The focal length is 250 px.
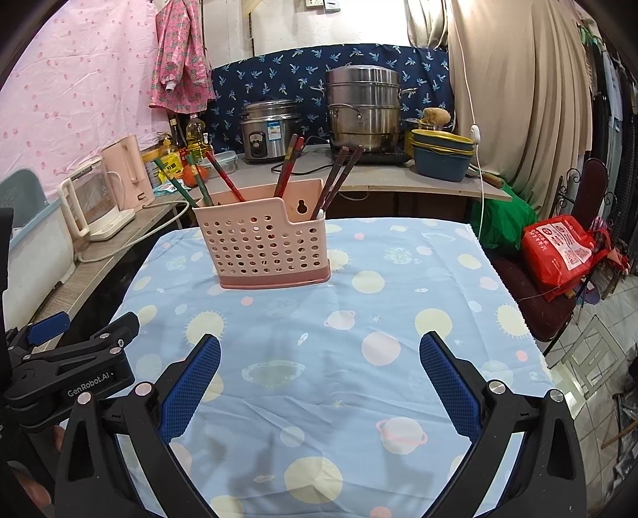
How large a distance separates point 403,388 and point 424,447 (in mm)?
73

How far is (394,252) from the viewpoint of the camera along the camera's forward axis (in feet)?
1.417

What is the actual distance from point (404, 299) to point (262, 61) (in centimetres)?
120.5

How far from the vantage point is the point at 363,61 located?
32.68 inches

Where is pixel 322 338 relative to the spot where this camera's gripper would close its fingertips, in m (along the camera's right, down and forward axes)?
(0.001, 0.051, 0.171)

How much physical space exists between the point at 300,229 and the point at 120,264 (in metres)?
0.620

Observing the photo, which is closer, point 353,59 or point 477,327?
point 477,327

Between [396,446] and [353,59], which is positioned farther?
[353,59]

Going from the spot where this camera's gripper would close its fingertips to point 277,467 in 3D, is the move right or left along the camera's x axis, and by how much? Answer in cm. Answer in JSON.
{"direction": "left", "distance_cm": 4.2}

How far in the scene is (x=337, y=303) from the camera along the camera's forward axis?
0.345 metres

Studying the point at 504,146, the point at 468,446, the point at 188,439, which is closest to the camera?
the point at 468,446

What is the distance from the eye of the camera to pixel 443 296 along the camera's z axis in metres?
0.336

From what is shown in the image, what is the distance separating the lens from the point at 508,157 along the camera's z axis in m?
0.853

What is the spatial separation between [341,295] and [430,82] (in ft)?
3.592

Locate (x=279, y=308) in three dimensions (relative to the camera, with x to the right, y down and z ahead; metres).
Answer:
(-0.059, 0.057, 0.347)

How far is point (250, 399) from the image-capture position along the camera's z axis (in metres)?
0.238

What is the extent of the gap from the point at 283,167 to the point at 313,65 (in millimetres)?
949

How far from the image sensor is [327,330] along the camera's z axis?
30.9 cm

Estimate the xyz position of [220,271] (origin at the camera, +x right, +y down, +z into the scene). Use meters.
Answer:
(-0.163, 0.005, 0.379)

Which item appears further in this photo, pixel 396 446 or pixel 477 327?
pixel 477 327

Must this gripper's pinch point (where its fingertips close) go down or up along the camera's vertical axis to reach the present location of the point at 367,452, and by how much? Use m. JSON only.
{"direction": "down", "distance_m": 0.138}

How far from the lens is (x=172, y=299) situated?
0.376 metres

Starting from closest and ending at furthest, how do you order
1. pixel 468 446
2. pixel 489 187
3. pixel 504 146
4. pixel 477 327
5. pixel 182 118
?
pixel 468 446 → pixel 477 327 → pixel 489 187 → pixel 504 146 → pixel 182 118

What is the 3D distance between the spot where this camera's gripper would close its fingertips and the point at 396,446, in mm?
162

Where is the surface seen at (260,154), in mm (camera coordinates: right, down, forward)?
(-238, -445, 881)

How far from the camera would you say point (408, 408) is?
215mm

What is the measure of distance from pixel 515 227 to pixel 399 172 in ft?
1.694
